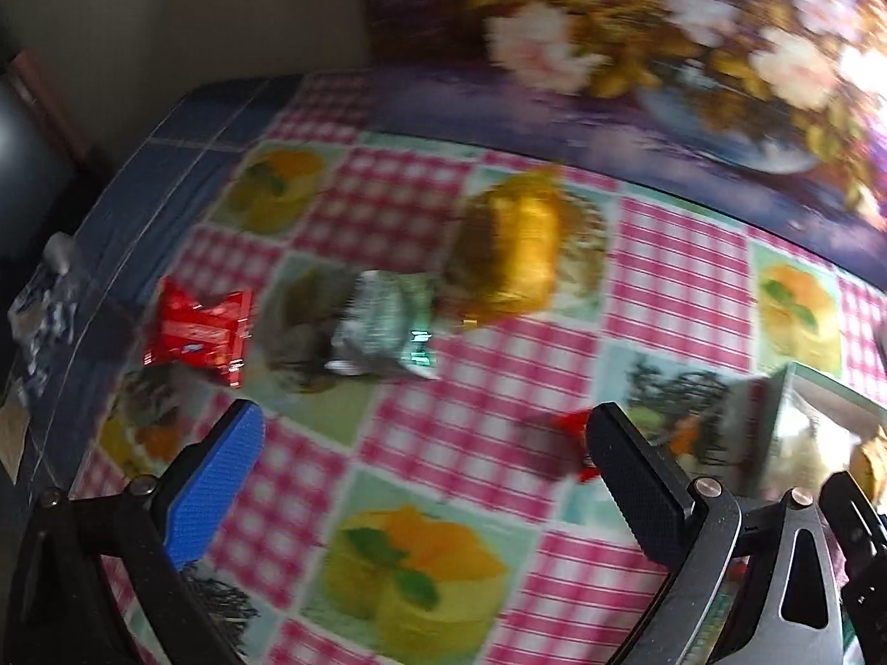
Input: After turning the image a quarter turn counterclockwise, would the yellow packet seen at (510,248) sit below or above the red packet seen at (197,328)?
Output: Above.
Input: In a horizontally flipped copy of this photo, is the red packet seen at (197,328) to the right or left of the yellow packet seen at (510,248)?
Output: Right.
